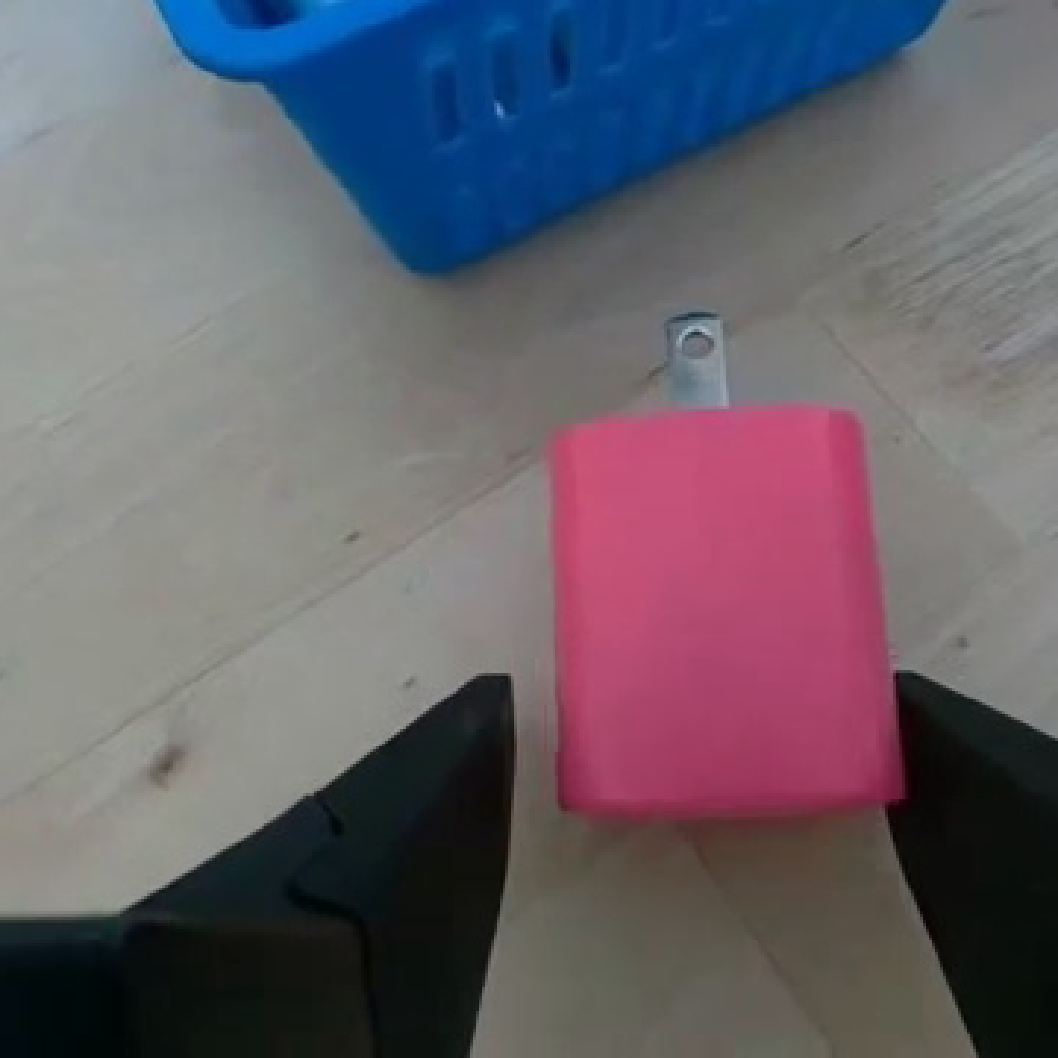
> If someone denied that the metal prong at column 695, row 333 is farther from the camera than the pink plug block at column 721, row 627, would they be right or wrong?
Wrong
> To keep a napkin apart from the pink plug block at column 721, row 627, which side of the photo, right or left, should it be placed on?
Left
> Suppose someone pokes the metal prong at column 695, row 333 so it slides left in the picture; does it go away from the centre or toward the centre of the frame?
Toward the centre
